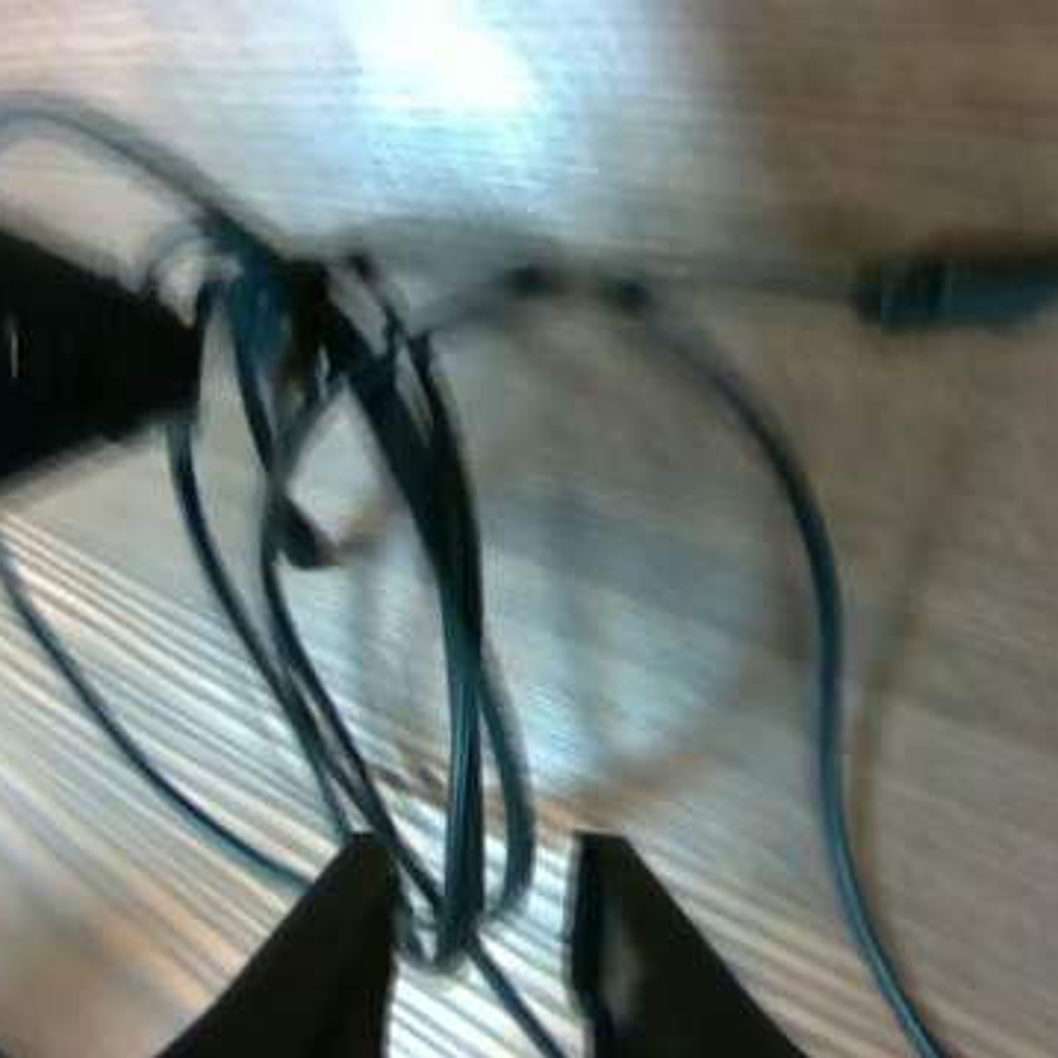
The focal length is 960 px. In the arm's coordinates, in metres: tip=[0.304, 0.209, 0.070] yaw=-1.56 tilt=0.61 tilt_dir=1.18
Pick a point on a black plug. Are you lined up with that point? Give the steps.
Black plug: at (971, 281)
Spot straight below the gripper: (758, 652)
Offset right in the picture ≈ 0.028 m
Offset up in the picture ≈ 0.061 m
Picture right, in the arm's axes = (cos(yaw), sin(yaw)) = (cos(-1.56), sin(-1.56)) = (0.011, -1.000)
Picture up, in the arm's axes = (-sin(yaw), cos(yaw)) = (1.000, 0.011)
Move = offset right * picture right + offset up * picture up = 0.028 * (0.011, -1.000) + 0.061 * (1.000, 0.011) = (0.061, -0.027) m
New position = tip + move = (0.304, 0.209) + (0.061, -0.027) = (0.365, 0.182) m
Distance to move = sqrt(0.061^2 + (-0.027)^2) = 0.067 m
Lined up (within 0.02 m)? 0.067 >= 0.02, so no
